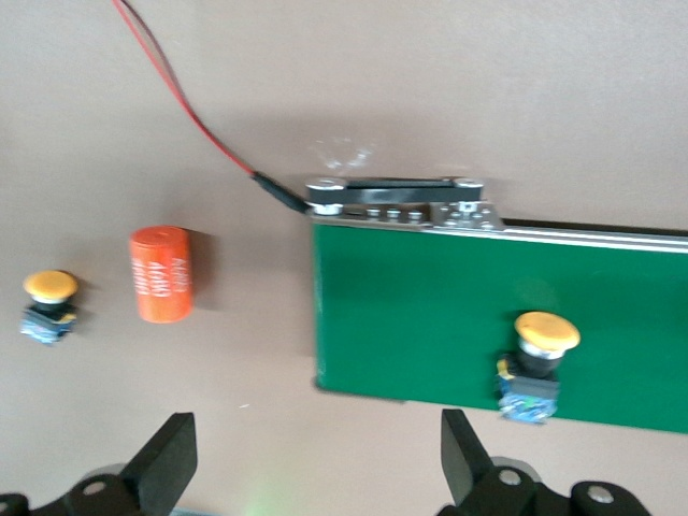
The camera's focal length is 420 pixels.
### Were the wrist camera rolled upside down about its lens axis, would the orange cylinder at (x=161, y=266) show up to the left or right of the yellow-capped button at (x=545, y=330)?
right

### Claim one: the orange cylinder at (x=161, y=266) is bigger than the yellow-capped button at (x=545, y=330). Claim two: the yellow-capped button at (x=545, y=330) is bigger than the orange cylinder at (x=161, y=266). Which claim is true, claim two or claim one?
claim one

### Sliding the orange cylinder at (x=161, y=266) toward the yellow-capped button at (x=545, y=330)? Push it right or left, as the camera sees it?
right

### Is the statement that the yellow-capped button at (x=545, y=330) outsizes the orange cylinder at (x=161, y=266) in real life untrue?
yes

